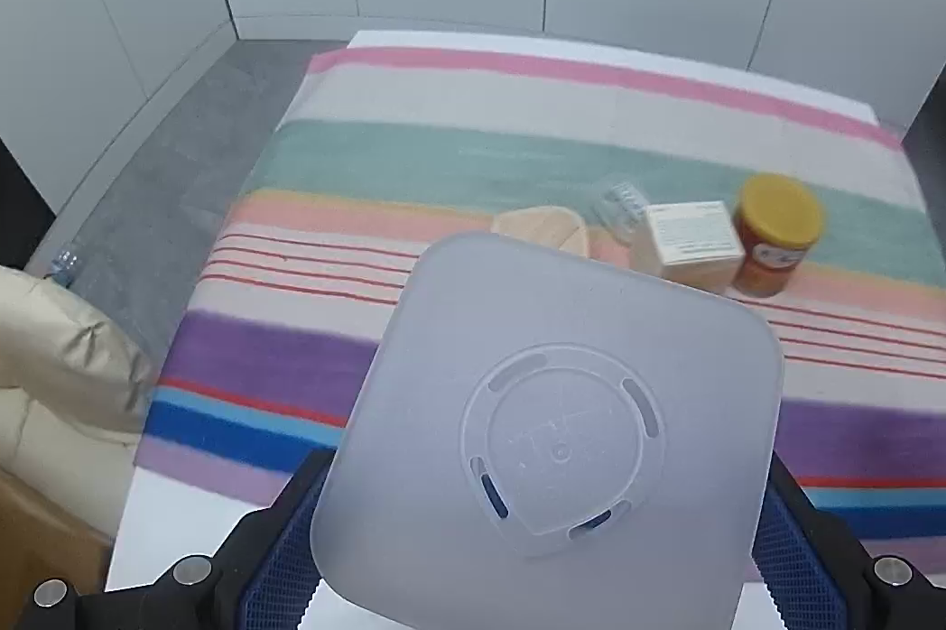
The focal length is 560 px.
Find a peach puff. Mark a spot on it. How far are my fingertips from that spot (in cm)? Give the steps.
Where the fingertips would meet: pixel (537, 452), depth ~ 13.1 cm
Peach puff: pixel (543, 227), depth ~ 35.1 cm
Forward = object depth - fingertip depth = 35.1 - 13.1 = 22.0 cm
Right of the fingertips ~ 0.3 cm
Down from the fingertips ~ -8.6 cm
Distance = sqrt(forward**2 + right**2 + down**2) = sqrt(22.0**2 + 0.3**2 + (-8.6)**2) = 23.6 cm
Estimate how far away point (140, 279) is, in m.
0.881
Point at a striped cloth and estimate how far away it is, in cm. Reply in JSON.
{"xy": [363, 151], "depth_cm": 40.7}
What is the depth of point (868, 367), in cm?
32.8
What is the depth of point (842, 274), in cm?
36.7
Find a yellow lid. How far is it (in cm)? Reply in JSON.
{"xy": [778, 236], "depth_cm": 30.3}
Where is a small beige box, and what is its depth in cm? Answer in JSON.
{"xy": [692, 236], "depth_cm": 31.0}
